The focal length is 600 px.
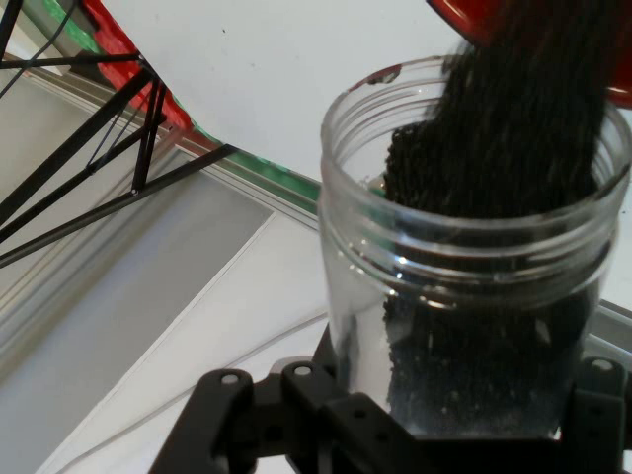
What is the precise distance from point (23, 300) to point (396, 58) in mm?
975

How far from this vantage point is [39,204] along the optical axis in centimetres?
95.4

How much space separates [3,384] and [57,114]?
774 millimetres

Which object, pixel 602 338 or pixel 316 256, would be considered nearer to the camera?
pixel 602 338

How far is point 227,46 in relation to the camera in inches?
21.34

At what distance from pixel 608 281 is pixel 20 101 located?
1696 mm

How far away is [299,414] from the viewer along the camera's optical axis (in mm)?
132

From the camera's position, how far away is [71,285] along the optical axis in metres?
1.116

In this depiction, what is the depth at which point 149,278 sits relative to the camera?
3.369ft

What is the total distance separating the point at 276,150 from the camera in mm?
673

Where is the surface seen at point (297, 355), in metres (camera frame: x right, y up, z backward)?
(-0.024, -0.155, -0.783)

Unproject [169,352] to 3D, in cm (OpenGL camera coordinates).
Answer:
(-21.9, -17.2, -89.5)

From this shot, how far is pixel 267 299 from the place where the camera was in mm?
872

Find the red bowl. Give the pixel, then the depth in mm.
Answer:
[474, 19], 212 mm

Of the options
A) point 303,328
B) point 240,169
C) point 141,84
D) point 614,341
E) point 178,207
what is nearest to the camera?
point 614,341

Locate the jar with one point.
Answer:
[464,287]

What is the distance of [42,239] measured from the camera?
81.8cm

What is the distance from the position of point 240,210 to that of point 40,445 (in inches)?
18.57

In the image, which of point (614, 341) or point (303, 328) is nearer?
point (614, 341)
